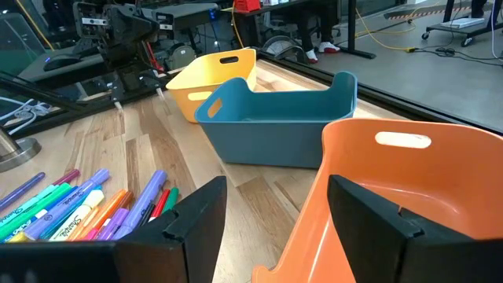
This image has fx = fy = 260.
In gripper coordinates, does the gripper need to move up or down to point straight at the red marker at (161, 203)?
down
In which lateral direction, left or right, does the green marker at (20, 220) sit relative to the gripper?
left
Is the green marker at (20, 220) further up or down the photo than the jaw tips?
down
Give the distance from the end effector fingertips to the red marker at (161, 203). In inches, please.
9.4
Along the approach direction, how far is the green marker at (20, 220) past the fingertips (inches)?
6.8
